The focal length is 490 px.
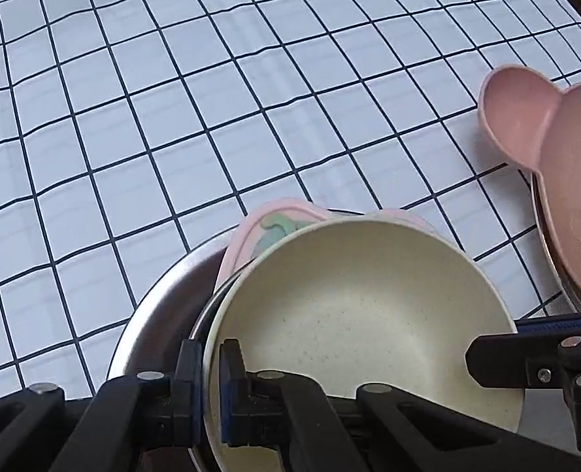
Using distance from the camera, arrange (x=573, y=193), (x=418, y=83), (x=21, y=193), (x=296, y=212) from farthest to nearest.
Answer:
1. (x=418, y=83)
2. (x=573, y=193)
3. (x=21, y=193)
4. (x=296, y=212)

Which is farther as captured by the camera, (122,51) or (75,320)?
(122,51)

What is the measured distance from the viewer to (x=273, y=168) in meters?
0.297

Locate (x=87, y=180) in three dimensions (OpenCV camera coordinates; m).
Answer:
(-0.123, -0.035, 0.279)

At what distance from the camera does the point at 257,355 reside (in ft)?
0.582

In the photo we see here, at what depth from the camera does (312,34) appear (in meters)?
0.340

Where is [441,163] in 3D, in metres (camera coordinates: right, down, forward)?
(0.102, -0.048, 0.315)

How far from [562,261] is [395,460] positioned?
0.733 feet

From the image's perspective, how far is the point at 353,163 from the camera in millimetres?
305

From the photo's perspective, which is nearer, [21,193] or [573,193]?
[21,193]

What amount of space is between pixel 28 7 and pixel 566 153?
41.9 centimetres

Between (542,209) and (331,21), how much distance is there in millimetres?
204

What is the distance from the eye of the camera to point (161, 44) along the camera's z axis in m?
0.321

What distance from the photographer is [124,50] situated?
315 mm

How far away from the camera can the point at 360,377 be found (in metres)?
0.186

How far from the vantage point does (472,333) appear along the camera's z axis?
18.3 cm

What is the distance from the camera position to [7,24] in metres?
0.315

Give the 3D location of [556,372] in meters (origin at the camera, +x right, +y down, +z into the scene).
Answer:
(0.086, 0.042, 0.135)

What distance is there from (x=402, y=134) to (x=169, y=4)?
19.8 centimetres

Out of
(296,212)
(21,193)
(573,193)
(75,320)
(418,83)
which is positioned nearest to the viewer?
(296,212)

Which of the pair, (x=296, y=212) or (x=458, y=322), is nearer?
(x=458, y=322)

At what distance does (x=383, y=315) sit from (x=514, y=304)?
0.459ft

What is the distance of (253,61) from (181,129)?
0.244 feet
